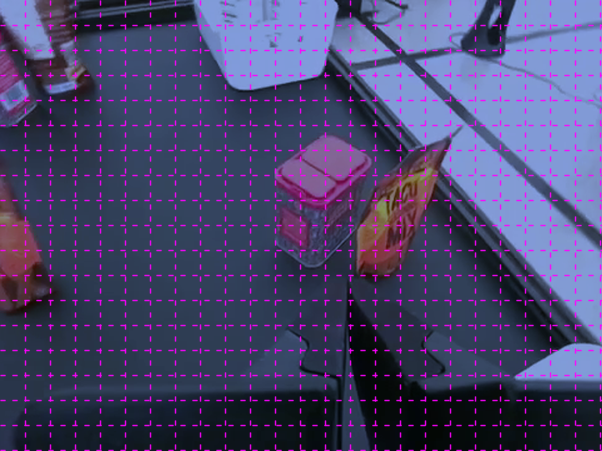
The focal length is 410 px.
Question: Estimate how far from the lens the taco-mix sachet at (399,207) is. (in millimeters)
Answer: 287

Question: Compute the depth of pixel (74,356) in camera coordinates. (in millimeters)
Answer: 280

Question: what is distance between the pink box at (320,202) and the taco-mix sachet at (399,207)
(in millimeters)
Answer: 58

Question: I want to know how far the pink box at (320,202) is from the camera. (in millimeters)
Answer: 273

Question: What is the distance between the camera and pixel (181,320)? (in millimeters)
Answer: 301

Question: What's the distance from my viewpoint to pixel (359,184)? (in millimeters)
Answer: 304

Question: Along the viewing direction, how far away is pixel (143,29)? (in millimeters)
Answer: 570

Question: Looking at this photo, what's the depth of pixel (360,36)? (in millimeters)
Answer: 2342

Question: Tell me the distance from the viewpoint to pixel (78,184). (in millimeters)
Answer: 381

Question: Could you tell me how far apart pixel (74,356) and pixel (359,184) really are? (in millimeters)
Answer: 235

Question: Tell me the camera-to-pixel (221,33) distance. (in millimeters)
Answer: 438

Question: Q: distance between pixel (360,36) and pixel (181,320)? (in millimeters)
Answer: 2389

